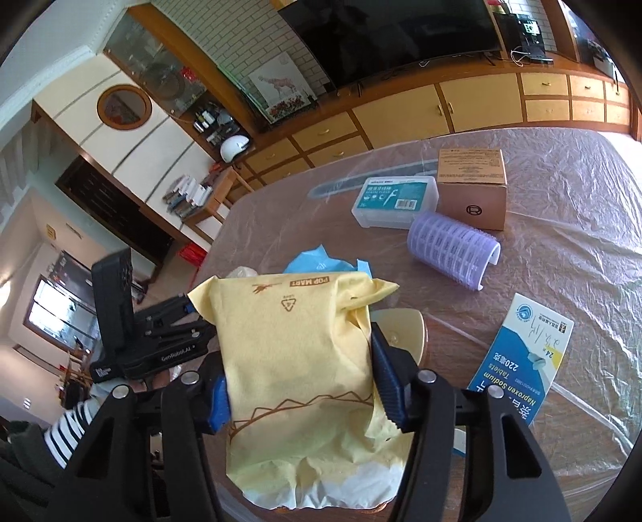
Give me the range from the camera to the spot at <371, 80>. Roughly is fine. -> 131cm
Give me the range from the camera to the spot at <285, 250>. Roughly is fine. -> 31cm
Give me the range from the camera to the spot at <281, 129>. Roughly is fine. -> 161cm
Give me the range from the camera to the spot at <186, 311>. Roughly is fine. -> 26cm
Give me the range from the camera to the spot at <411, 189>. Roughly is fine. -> 22cm
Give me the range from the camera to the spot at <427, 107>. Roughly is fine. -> 113cm
